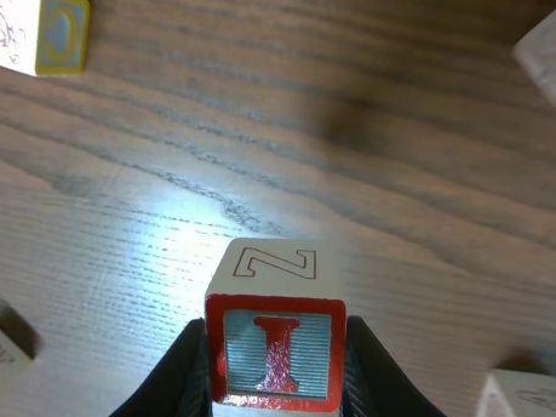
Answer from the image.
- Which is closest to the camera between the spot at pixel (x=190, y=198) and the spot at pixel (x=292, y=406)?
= spot at pixel (x=292, y=406)
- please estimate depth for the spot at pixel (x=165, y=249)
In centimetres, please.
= 17.9
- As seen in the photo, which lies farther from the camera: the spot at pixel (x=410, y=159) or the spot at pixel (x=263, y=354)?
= spot at pixel (x=410, y=159)
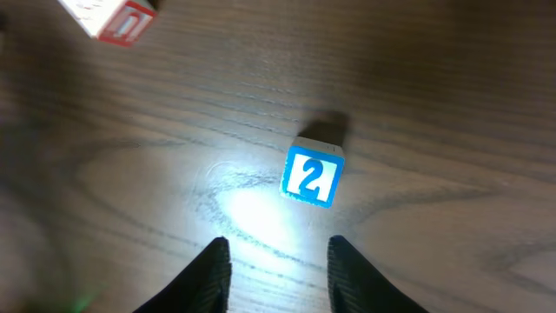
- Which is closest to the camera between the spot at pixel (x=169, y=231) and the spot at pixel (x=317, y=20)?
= spot at pixel (x=317, y=20)
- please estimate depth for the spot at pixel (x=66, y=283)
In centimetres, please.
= 23.9
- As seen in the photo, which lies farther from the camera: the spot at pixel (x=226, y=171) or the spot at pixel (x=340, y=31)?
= spot at pixel (x=226, y=171)
